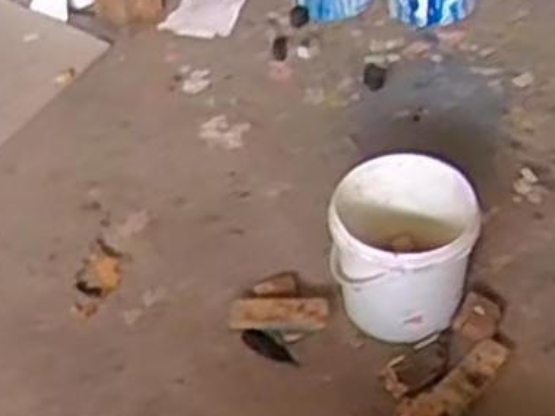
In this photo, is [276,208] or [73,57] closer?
[276,208]

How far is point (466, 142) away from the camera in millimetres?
1061

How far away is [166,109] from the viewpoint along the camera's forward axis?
1114mm

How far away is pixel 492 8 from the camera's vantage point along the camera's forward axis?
1190 millimetres

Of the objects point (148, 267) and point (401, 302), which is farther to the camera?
point (148, 267)

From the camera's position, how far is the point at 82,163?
41.79 inches

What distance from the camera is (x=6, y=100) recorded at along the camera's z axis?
1.116 metres

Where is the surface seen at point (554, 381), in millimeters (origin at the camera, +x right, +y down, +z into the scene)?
(232, 146, 879)

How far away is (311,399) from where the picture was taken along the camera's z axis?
875 mm

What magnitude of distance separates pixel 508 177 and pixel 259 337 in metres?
0.303

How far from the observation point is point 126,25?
1190mm

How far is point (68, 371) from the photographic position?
2.969 feet

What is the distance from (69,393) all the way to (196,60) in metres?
0.439

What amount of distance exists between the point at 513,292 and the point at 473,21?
14.59 inches

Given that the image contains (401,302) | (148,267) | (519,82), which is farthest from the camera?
(519,82)

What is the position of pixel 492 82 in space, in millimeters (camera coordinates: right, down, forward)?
(226, -132, 1097)

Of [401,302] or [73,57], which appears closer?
[401,302]

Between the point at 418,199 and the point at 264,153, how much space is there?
0.707 feet

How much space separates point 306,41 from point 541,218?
348 millimetres

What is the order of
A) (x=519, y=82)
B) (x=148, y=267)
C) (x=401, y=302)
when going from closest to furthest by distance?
(x=401, y=302) → (x=148, y=267) → (x=519, y=82)

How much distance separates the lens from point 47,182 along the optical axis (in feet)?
3.439

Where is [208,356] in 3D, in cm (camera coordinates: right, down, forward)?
(-6.0, 13.0, 90.7)

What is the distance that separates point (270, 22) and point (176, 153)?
0.233 m
